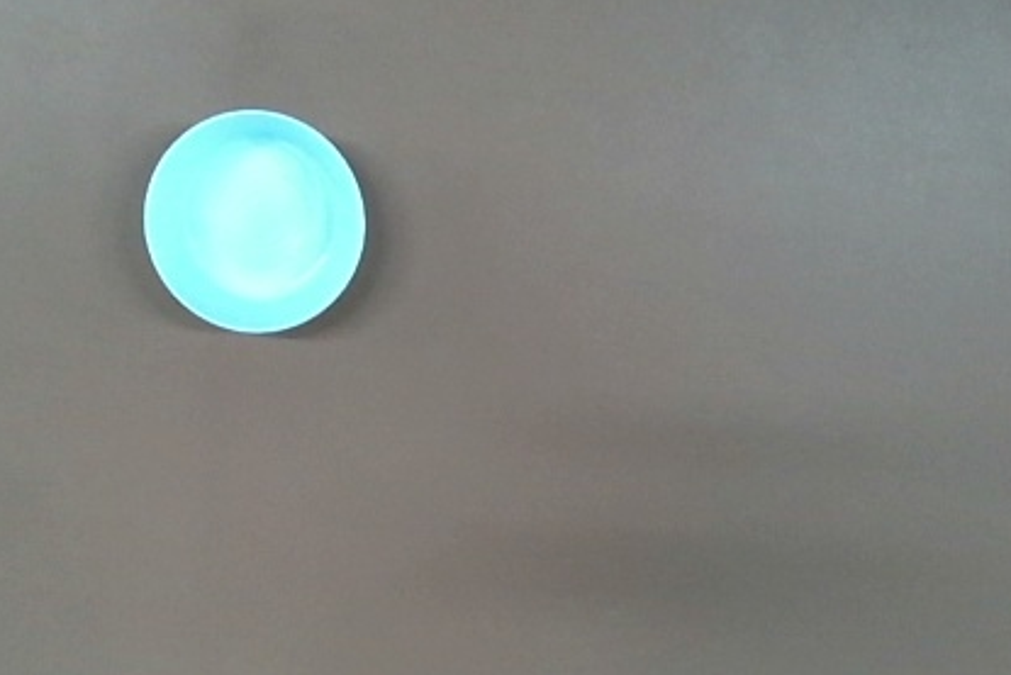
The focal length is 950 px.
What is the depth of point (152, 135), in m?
0.544
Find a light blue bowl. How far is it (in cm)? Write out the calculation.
Pixel: (254, 215)
Edges: (254, 110), (254, 332)
Apparent size = 332 - 110 = 222 px
Physical size: about 12.3 cm
Distance = focal length * physical size / apparent size = 950 * 12.3 / 222 = 52.6 cm
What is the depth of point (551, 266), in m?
0.571
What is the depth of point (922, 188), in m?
0.566
